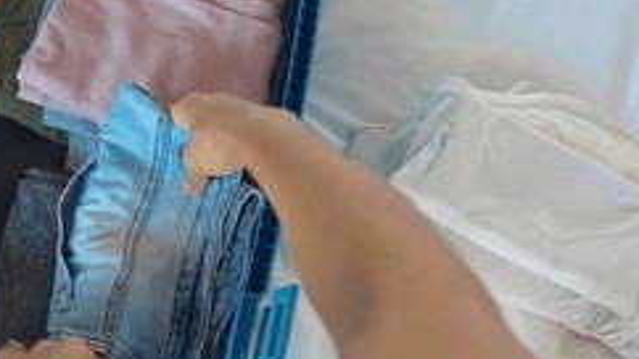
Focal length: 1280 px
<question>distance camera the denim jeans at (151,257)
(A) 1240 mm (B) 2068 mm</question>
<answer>(A) 1240 mm</answer>
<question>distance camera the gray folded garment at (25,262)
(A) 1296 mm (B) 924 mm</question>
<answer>(A) 1296 mm</answer>
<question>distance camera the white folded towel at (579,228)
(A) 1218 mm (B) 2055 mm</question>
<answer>(A) 1218 mm</answer>
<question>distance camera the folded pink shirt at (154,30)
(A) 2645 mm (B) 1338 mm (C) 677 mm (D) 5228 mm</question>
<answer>(B) 1338 mm</answer>
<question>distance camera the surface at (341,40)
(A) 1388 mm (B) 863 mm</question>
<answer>(A) 1388 mm</answer>
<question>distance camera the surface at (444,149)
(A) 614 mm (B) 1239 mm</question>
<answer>(B) 1239 mm</answer>
